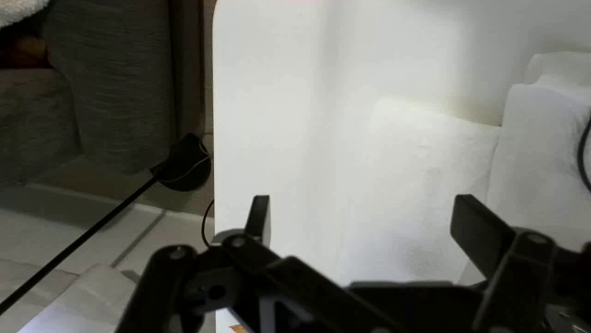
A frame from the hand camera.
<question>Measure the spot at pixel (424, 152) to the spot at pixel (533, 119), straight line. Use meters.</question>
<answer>~0.096 m.</answer>
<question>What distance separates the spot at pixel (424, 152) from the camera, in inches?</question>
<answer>~13.6 in.</answer>
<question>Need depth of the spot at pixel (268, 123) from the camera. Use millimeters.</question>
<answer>~369 mm.</answer>
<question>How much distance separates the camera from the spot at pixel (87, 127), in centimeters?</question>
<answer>~62.6 cm.</answer>
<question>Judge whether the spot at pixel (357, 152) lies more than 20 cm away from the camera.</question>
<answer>Yes.</answer>
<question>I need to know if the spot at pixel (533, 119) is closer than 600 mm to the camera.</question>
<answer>Yes.</answer>
